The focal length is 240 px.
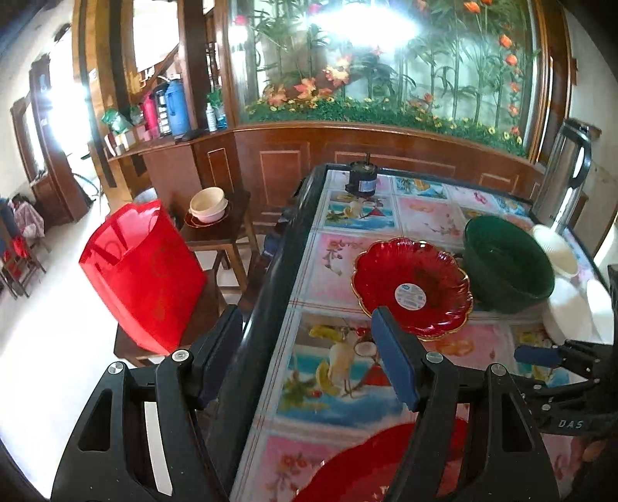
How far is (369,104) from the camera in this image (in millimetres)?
1009

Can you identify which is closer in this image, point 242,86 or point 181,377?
point 181,377

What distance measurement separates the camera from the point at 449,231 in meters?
0.37

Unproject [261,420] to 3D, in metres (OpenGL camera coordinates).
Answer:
(-0.042, -0.158, -0.181)

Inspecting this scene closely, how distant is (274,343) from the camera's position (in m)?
0.24

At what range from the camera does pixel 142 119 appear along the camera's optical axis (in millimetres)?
1216

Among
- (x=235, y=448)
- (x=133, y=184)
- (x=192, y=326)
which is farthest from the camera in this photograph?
(x=133, y=184)

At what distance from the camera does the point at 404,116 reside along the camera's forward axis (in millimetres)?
991

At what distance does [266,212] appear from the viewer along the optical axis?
146.9 centimetres

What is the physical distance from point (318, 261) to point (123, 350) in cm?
60.6

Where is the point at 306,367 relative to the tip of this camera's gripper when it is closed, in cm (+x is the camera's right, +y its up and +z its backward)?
(0.0, -8.2, -9.2)

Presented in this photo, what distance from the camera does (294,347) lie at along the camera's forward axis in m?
0.24

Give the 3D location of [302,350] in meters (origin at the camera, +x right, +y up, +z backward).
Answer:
(-0.004, -0.103, -0.237)

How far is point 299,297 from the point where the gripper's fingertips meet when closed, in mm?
161

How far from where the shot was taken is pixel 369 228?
38.6cm

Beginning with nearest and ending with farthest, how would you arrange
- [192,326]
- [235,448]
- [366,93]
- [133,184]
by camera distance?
[235,448], [192,326], [366,93], [133,184]

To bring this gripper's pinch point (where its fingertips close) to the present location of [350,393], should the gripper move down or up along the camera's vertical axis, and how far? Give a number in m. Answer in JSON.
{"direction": "down", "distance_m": 0.102}

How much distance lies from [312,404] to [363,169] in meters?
0.41

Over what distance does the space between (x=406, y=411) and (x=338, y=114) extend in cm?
121.2

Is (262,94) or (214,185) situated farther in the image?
(214,185)

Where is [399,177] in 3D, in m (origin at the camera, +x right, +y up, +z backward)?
(0.225, 0.182, -0.525)

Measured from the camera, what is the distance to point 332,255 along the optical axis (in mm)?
343

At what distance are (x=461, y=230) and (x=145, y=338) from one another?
2.285ft

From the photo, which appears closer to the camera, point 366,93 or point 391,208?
point 391,208

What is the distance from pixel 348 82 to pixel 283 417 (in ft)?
4.16

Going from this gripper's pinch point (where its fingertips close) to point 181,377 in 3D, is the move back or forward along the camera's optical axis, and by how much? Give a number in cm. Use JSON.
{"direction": "back", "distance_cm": 6.7}

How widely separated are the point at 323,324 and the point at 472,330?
0.623 feet
